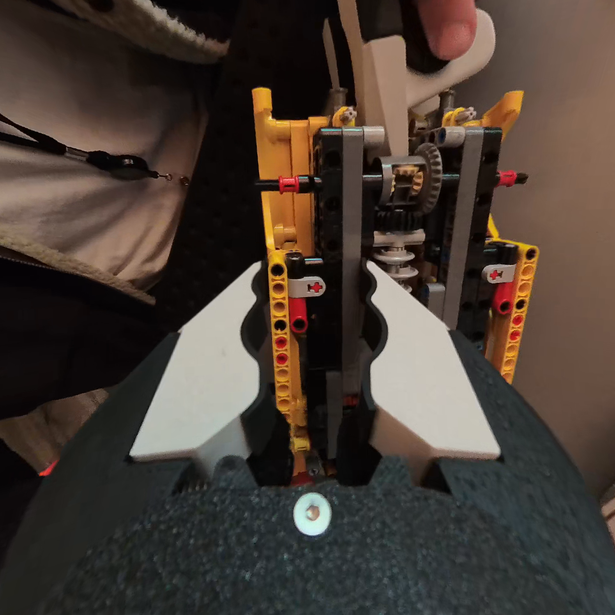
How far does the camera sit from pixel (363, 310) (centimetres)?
~14.1 centimetres.
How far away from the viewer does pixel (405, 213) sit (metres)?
~0.130 metres.
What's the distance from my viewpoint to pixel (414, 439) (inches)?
~2.6 inches.
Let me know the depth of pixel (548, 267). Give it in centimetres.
~19.1 centimetres.
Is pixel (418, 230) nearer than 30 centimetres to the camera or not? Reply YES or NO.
YES.
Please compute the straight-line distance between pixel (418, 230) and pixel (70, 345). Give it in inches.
~12.3 inches.
